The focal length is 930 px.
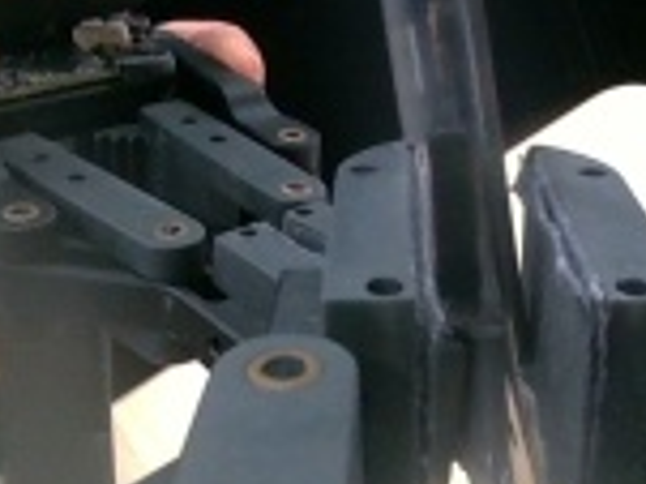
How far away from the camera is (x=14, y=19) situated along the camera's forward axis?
0.599 feet

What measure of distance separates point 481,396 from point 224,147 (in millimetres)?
96

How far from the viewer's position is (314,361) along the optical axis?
74 mm

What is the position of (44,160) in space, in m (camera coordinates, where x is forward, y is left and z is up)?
(0.162, 0.047, 0.014)

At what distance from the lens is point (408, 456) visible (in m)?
0.083

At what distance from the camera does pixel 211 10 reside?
4.680 ft

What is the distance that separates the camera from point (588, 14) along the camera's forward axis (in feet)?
5.302

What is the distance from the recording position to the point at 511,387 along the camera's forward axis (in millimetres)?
91

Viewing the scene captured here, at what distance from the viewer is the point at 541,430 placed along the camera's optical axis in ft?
0.293

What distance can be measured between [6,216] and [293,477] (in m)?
0.093

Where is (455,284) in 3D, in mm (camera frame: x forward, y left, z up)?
(94, -14, -4)

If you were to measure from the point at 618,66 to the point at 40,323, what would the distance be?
65.51 inches

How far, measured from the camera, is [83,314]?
0.449ft

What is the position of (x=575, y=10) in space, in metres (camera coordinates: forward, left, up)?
(1.612, -0.454, 0.414)

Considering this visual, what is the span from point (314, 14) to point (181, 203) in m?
1.367

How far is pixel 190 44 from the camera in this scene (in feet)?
0.681
